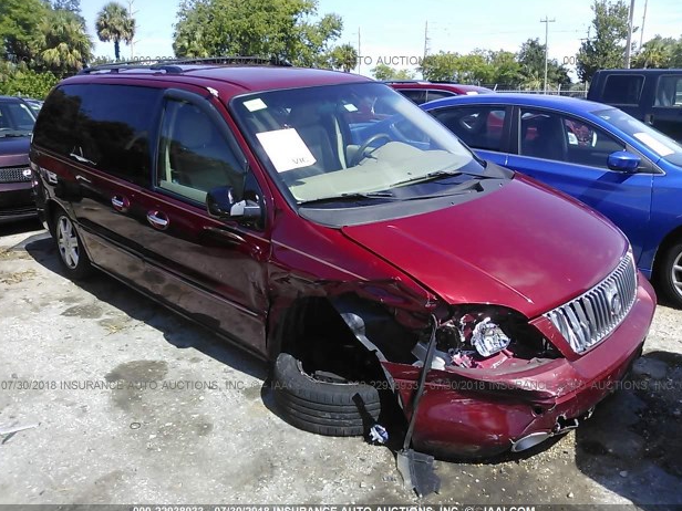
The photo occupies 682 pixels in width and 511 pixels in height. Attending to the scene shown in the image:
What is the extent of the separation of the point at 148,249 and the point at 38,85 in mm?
29565

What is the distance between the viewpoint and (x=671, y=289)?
464 cm

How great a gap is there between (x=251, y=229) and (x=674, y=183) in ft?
11.1

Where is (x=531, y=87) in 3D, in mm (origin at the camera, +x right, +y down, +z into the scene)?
(17927, -15744, 55754)

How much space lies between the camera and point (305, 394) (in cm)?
308

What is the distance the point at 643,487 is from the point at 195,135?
10.1ft

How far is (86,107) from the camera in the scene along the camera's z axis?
16.0 ft

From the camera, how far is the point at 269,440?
10.4 feet

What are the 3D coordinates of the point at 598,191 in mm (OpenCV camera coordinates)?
(2113, -523, 4878)

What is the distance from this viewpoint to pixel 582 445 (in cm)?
306

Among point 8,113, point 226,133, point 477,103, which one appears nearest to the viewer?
point 226,133

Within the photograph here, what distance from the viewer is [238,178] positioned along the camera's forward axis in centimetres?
333

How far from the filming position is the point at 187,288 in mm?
3803

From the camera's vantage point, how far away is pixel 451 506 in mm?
2646

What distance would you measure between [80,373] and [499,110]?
424 centimetres

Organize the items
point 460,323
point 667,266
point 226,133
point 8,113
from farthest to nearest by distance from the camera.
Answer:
point 8,113 > point 667,266 > point 226,133 > point 460,323

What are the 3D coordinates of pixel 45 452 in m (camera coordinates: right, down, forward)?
(-1.54, 1.03, 3.09)

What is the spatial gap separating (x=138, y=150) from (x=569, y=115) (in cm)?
360

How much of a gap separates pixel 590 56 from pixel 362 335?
195ft

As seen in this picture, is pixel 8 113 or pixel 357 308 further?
pixel 8 113

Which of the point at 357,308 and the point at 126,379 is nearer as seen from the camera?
the point at 357,308

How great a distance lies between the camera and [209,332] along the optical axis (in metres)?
4.07

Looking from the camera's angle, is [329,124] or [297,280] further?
[329,124]
